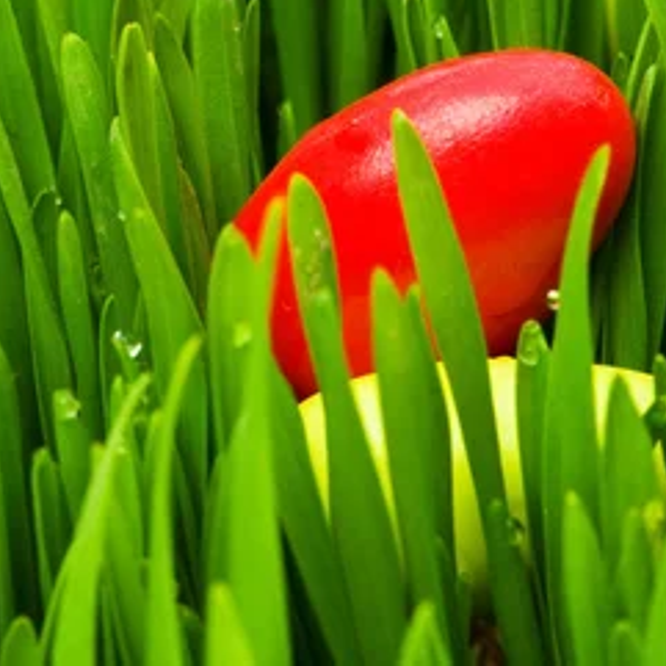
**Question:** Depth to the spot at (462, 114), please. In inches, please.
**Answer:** About 19.1 inches

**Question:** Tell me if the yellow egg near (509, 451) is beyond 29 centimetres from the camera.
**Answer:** Yes

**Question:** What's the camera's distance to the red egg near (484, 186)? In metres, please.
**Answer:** About 0.480 metres

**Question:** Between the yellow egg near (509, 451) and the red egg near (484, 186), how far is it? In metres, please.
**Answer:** About 0.041 metres

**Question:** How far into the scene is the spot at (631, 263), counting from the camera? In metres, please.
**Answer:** About 0.491 metres

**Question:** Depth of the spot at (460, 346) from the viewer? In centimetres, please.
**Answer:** About 43.6 centimetres

